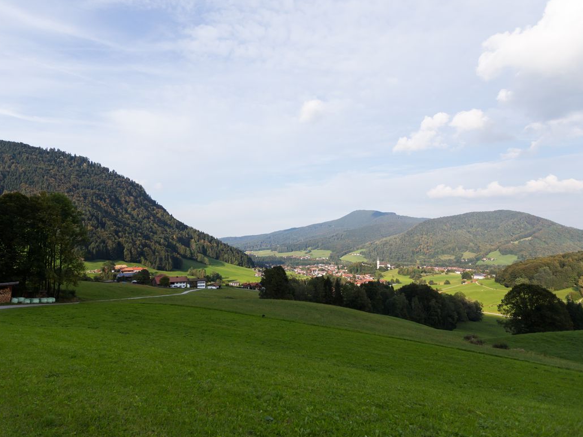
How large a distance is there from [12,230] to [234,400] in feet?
187

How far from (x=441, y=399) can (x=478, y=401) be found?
1665 mm

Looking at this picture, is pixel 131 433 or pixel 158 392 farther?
pixel 158 392

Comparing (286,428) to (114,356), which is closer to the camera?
(286,428)

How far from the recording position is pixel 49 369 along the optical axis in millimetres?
12424

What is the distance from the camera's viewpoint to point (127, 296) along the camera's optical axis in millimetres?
61962

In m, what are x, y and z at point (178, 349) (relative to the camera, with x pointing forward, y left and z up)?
(18.62, 6.38, -7.37)

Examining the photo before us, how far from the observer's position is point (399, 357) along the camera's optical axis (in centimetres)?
2266

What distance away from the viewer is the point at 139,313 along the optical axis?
3466cm

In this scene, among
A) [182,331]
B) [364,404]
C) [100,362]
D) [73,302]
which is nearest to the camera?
[364,404]

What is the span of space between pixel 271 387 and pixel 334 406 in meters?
2.70

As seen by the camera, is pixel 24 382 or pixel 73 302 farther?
pixel 73 302

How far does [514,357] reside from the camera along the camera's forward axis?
29721mm

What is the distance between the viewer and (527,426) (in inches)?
398

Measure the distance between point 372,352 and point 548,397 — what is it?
10.2m

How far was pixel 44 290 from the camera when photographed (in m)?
51.4

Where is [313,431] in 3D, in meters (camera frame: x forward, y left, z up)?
(8.61, -0.56, -5.48)

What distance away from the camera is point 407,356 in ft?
76.4

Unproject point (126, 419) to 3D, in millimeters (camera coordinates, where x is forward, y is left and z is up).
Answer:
(8430, 4195, -5084)

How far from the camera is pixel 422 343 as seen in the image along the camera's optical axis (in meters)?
32.1

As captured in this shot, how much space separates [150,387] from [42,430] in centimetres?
364

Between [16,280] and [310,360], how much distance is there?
52.0 m

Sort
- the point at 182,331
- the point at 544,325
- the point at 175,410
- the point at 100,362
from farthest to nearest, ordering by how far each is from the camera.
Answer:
the point at 544,325
the point at 182,331
the point at 100,362
the point at 175,410
